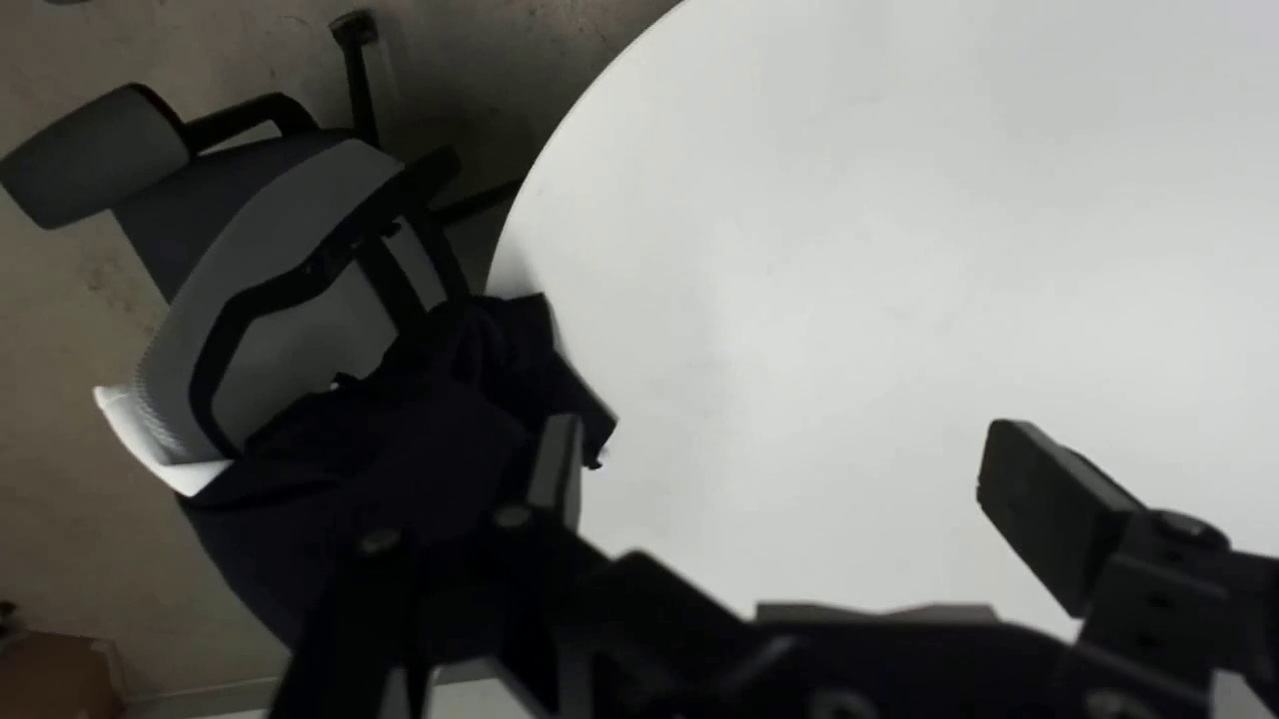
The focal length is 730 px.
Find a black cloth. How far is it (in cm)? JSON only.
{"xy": [388, 450], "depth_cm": 48.1}
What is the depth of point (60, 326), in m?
1.777
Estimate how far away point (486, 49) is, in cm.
133.7
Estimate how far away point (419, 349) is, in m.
0.574
